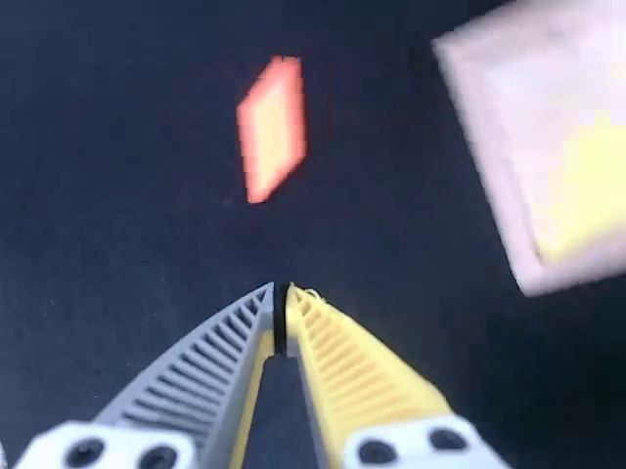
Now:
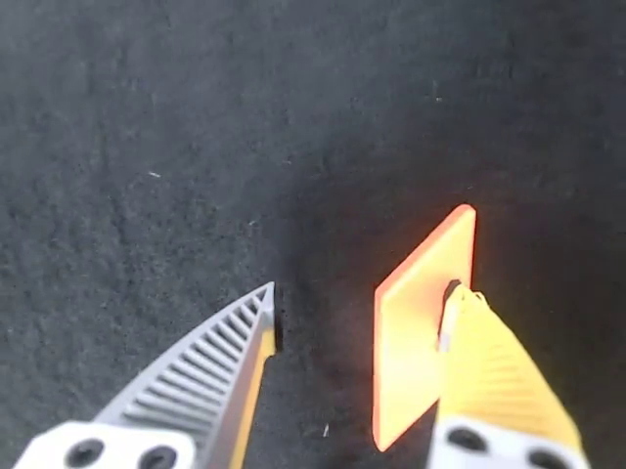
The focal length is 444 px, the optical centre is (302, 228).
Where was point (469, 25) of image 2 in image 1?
out of view
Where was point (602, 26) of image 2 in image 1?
out of view
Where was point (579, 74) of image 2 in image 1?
out of view
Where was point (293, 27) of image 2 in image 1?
out of view
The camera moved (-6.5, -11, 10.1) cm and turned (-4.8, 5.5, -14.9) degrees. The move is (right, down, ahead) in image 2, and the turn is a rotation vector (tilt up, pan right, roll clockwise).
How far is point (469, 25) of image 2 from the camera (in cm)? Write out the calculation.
Same point in image 1: out of view, so can't triangulate
Depth by eye ≈ 10.3 cm
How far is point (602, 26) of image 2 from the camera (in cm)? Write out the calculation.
Same point in image 1: out of view, so can't triangulate
Depth by eye ≈ 10.1 cm
